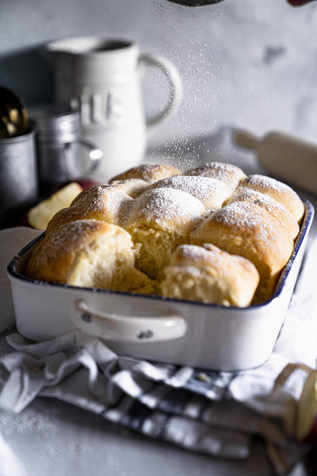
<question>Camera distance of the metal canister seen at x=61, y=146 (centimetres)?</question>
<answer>76.5 centimetres.</answer>
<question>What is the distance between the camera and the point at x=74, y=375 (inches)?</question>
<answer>18.9 inches.</answer>
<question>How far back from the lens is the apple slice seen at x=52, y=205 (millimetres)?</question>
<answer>692 millimetres.</answer>
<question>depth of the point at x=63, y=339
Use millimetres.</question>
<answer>485 millimetres.</answer>
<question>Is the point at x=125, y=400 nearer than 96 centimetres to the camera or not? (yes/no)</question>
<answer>Yes.</answer>
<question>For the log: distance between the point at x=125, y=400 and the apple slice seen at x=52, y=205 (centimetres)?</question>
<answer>27.9 centimetres.</answer>
